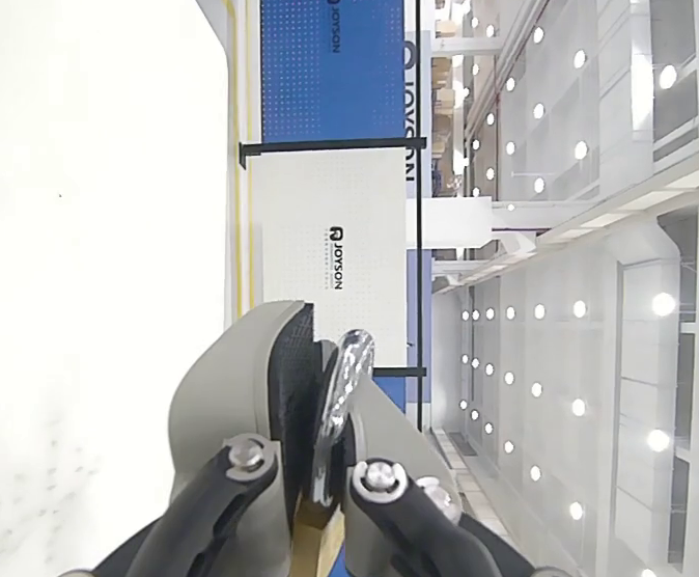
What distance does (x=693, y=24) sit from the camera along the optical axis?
7556mm

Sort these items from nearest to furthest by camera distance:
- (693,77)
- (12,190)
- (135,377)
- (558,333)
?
(12,190) → (135,377) → (693,77) → (558,333)

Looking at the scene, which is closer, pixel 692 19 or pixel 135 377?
pixel 135 377

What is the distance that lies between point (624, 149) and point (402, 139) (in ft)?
21.023

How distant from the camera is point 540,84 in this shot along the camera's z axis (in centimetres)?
974.2

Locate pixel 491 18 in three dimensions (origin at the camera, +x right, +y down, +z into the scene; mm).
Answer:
(2647, -5042, 9960)

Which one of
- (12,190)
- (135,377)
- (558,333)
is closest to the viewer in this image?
(12,190)

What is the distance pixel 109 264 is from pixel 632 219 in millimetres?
9611

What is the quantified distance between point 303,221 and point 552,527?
8489mm

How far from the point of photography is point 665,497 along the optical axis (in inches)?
288.13

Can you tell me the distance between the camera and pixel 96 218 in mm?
358

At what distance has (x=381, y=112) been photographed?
10.086 ft

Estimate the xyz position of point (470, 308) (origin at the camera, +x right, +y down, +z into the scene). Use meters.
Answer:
(2.493, 0.427, 10.409)

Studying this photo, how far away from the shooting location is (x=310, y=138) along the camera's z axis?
3.106 meters

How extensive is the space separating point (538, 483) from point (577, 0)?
8.658 metres

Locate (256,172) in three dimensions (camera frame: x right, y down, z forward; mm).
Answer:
(-572, -707, 3142)

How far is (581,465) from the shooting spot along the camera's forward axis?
8796mm

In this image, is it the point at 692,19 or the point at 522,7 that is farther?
the point at 522,7

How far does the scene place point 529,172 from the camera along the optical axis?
389.27 inches

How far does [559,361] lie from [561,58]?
542.9cm

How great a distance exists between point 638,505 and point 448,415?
3.819 meters

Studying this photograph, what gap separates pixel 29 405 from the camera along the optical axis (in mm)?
278

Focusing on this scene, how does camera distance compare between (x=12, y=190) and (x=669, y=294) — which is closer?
(x=12, y=190)
